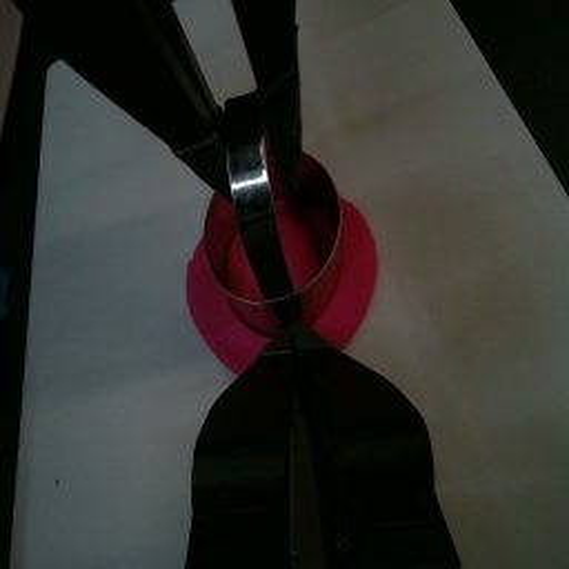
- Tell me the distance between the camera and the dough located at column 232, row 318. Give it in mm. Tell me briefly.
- Somewhere near 147 millimeters.
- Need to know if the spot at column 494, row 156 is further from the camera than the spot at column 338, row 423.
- Yep.
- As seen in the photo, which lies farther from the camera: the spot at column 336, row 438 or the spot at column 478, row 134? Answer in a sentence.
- That would be the spot at column 478, row 134.
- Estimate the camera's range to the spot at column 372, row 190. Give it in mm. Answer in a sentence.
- The depth is 170 millimeters.
